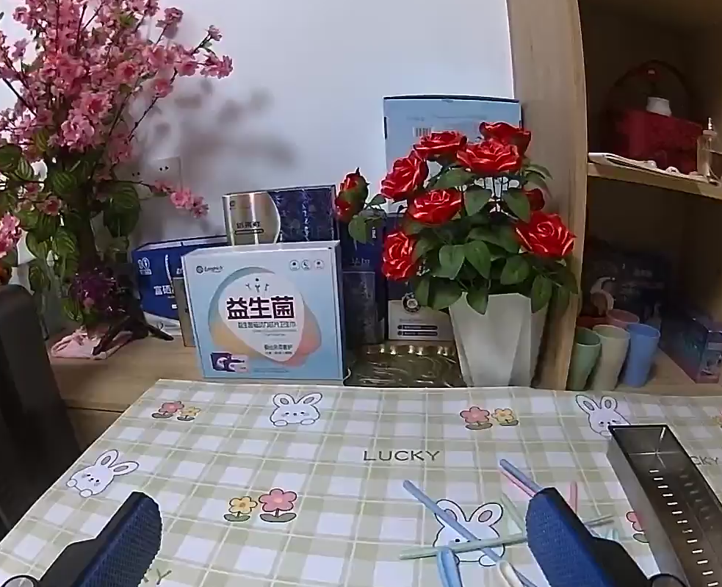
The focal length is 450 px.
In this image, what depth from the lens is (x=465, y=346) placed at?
2.287 ft

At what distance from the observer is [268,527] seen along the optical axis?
408 millimetres

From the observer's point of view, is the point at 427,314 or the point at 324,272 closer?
the point at 324,272

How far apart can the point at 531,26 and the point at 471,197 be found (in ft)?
1.424

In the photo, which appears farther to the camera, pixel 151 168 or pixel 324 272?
pixel 151 168

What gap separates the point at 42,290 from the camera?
93.6 centimetres

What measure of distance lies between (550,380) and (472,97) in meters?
0.549

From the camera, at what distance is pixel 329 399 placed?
2.191 ft

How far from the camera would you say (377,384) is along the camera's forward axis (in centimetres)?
76.2

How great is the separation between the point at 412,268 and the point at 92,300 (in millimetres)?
797

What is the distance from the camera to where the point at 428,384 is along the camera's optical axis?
757 mm

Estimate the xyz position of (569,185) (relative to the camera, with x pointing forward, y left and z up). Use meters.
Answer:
(0.590, -0.297, 0.163)

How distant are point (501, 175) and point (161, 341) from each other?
847mm

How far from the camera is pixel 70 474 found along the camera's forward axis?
0.472 m

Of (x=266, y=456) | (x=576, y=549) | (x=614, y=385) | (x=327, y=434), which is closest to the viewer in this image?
(x=576, y=549)

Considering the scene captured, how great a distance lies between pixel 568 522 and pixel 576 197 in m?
0.576

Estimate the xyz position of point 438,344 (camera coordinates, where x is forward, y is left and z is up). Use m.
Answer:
(0.908, -0.159, -0.102)

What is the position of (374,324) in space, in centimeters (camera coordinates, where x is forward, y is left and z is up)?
(91.4, -2.8, -6.2)

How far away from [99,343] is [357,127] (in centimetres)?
77.0

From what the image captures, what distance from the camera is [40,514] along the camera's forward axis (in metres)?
0.392

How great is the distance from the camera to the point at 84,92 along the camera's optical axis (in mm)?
700

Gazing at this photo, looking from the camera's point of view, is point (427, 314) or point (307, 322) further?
point (427, 314)

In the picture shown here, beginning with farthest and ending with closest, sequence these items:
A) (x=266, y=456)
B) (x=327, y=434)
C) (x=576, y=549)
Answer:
(x=327, y=434)
(x=266, y=456)
(x=576, y=549)
